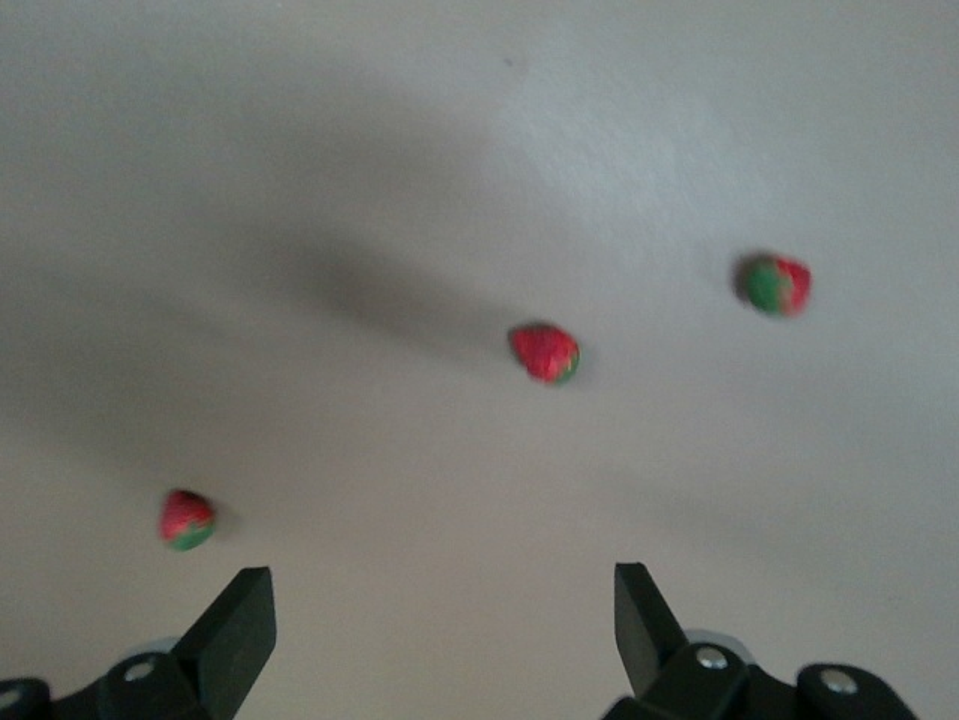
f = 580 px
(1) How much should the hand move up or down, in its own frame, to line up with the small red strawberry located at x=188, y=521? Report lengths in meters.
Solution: down by 0.060
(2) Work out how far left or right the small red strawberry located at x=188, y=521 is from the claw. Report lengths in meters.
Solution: left by 0.169
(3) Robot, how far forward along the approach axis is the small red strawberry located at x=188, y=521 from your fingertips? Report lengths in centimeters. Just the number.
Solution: 18.6
